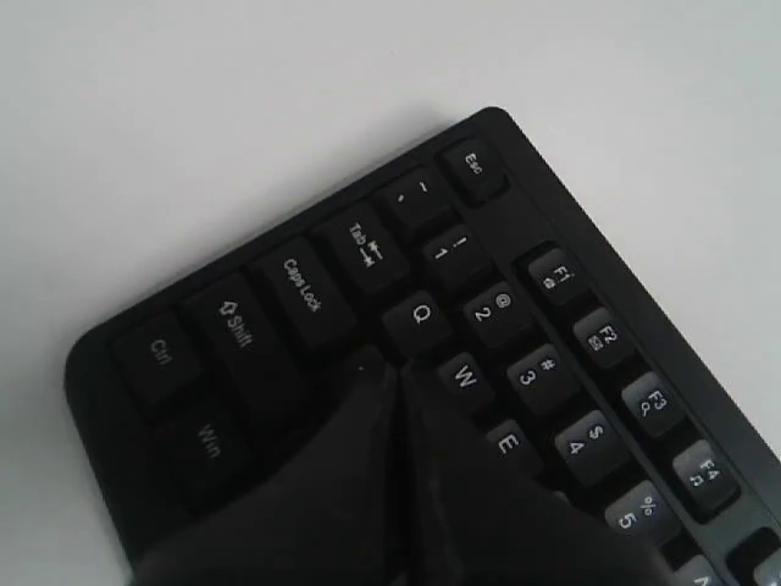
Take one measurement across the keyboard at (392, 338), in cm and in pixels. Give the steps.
Physical size ~ 15.2 cm
Endpoints: (96, 327), (692, 350)
Apparent size = sqrt((692 - 96)**2 + (350 - 327)**2) = 596 px
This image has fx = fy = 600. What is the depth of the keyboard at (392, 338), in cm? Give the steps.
Distance = focal length * physical size / apparent size = 600 * 15.2 / 596 = 15.3 cm
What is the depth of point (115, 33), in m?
0.20
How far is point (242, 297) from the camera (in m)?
0.15
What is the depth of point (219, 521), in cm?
6.1
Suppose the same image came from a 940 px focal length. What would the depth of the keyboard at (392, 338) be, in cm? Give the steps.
Distance = focal length * physical size / apparent size = 940 * 15.2 / 596 = 24.0 cm
